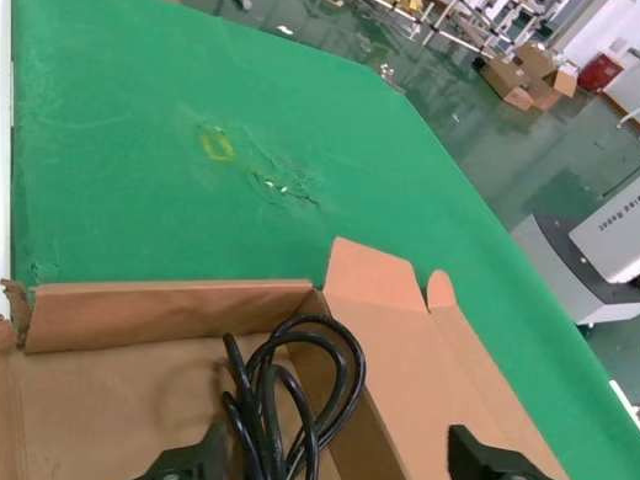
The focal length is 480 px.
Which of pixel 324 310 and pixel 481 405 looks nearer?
pixel 324 310

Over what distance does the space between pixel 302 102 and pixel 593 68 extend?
6627mm

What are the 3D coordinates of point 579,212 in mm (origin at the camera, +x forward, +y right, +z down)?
(3457, 1830, -195)

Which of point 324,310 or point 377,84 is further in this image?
point 377,84

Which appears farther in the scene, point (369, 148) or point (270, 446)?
point (369, 148)

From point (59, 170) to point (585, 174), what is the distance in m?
4.52

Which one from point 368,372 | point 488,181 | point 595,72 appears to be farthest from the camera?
point 595,72

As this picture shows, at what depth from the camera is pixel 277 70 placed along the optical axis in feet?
2.17

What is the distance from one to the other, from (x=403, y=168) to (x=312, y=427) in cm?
46.2

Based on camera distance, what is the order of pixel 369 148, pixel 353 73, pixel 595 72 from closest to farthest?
pixel 369 148 < pixel 353 73 < pixel 595 72

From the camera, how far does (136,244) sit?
345 millimetres

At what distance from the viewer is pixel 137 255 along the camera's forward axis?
1.112ft

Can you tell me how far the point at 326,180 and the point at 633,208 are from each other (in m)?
1.96

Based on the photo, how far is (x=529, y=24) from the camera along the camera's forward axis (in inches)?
178.49

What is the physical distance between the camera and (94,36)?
49.5cm

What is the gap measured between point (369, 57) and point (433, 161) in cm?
307.0

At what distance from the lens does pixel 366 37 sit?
3800 millimetres

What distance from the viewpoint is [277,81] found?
63.7 centimetres

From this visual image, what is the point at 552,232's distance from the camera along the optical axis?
2163 mm

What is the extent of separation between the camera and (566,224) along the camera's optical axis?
231.1 cm

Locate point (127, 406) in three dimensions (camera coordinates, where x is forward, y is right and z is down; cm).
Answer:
(26.3, -10.8, 9.4)

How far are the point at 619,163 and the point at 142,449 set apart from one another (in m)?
5.66

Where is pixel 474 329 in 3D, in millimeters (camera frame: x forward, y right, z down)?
(496, 158, 92)
